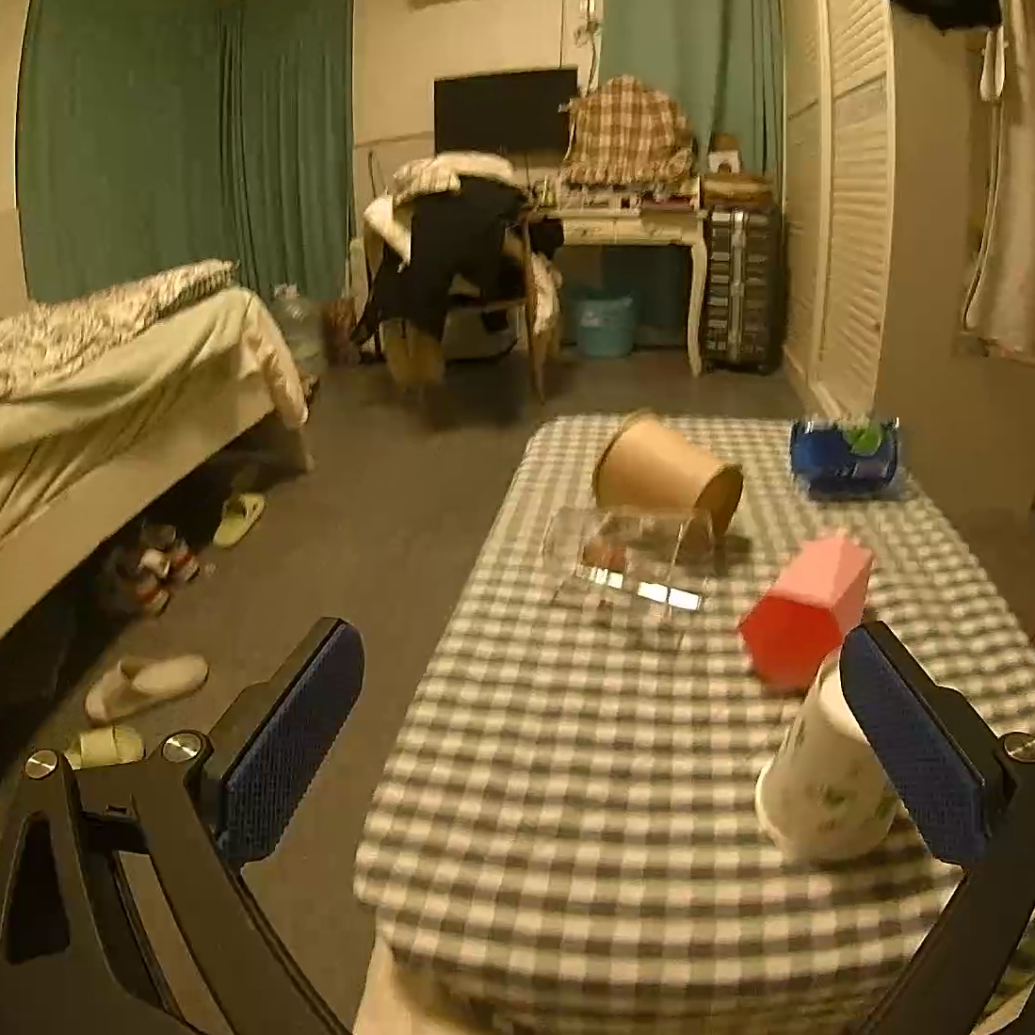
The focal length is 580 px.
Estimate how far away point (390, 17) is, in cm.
231.1
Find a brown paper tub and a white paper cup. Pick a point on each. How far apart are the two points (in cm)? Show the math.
Brown paper tub: pixel (651, 466), depth ~ 42.1 cm
White paper cup: pixel (823, 798), depth ~ 19.0 cm
Gap across the image ~ 13.9 cm
Depth gap = 42.1 - 19.0 = 23.1 cm
Straight-line distance = sqrt(gap across the image**2 + depth gap**2) = sqrt(13.9**2 + 23.1**2) = 27.0 cm
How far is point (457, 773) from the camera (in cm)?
25.2
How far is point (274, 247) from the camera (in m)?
2.994
